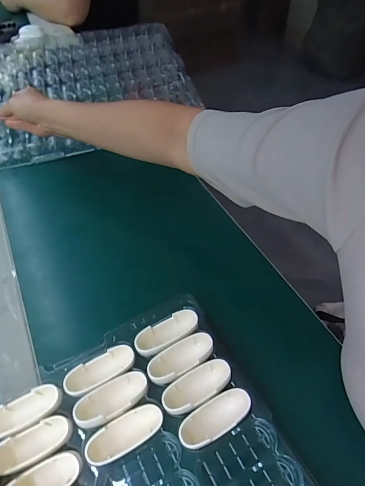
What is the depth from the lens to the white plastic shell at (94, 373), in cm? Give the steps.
Edges: (63, 390), (134, 351)
Actual size across the line of sight ≈ 8.0 cm
Size in pixels = √((134 - 63)² + (390 - 351)²) = 81 px
Focal length ≈ 330 px
Depth = focal length × actual size / size in pixels = 330 × 8.0 / 81 = 32.6 cm
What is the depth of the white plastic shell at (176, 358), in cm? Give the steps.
Edges: (149, 378), (212, 338)
Actual size across the line of sight ≈ 7.5 cm
Size in pixels = √((212 - 149)² + (378 - 338)²) = 75 px
Depth = focal length × actual size / size in pixels = 330 × 7.5 / 75 = 33.0 cm
